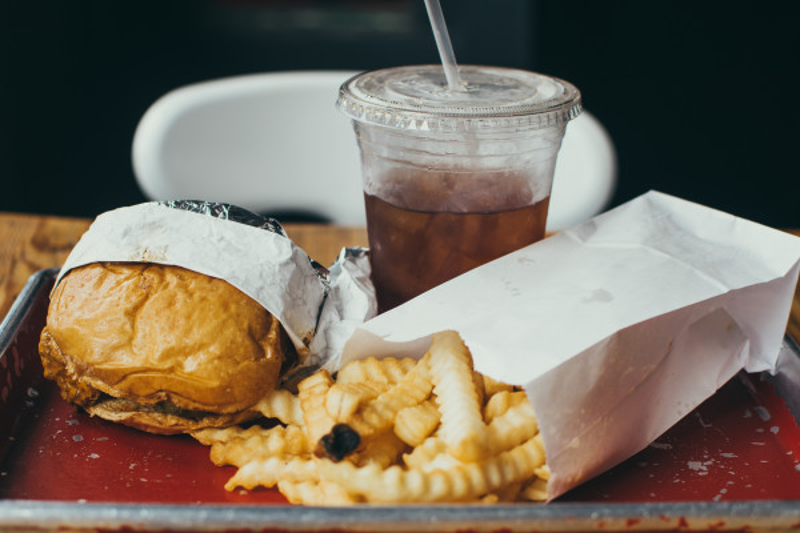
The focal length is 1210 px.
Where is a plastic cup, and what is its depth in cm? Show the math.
Position in the image: (452, 167)
Opposite edges: (375, 287), (519, 71)
Size in the image = √((519 - 375)² + (287 - 71)²) = 260 px
Actual size ≈ 11.7 cm
Distance from the camera = focal length × actual size / size in the image = 1210 × 11.7 / 260 = 54.5 cm
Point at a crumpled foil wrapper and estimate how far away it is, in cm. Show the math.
Position in the image: (243, 267)
Opposite edges: (99, 216), (374, 315)
Size in the image = √((374 - 99)² + (315 - 216)²) = 292 px
Actual size ≈ 12.3 cm
Distance from the camera = focal length × actual size / size in the image = 1210 × 12.3 / 292 = 51.0 cm
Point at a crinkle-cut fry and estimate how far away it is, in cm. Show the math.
Position in the image: (436, 481)
Opposite edges: (324, 479), (543, 460)
Size in the image = √((543 - 324)² + (479 - 460)²) = 220 px
Actual size ≈ 7.7 cm
Distance from the camera = focal length × actual size / size in the image = 1210 × 7.7 / 220 = 42.4 cm
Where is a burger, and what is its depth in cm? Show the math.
Position in the image: (162, 345)
Opposite edges: (47, 327), (287, 361)
Size in the image = √((287 - 47)² + (361 - 327)²) = 242 px
Actual size ≈ 9.6 cm
Distance from the camera = focal length × actual size / size in the image = 1210 × 9.6 / 242 = 48.0 cm
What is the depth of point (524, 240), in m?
0.557
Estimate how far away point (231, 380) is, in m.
0.472
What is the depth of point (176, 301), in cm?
47.8
